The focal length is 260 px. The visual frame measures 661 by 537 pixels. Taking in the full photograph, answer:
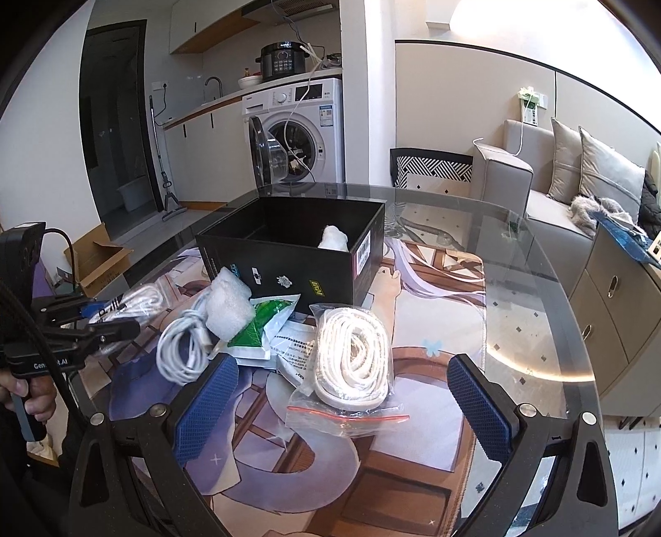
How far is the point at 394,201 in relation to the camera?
56.6 centimetres

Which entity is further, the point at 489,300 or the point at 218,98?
the point at 218,98

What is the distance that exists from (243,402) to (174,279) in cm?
23.7

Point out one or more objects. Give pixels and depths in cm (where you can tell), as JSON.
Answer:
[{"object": "green packet", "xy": [256, 325], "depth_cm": 19.7}, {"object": "open black box", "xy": [289, 255], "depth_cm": 20.9}, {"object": "coiled white cable", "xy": [181, 351]}]

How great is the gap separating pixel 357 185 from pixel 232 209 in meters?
0.313

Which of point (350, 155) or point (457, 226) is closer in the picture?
point (457, 226)

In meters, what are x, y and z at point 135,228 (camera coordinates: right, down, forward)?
(-1.796, -0.397, 1.811)

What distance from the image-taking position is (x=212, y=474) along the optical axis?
0.372 ft

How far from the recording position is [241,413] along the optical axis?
15.6 centimetres

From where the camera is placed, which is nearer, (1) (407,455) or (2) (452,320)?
(1) (407,455)

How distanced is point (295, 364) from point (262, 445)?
0.067m

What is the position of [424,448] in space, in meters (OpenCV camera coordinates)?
(0.060, 0.115, 0.125)

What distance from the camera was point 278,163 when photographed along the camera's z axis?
3.623 feet

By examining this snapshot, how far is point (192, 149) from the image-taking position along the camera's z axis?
1719 millimetres

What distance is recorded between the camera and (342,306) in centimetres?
21.4

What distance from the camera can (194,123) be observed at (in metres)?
1.563

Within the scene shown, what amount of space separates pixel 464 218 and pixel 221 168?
5.819ft

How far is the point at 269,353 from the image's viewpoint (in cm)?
17.9
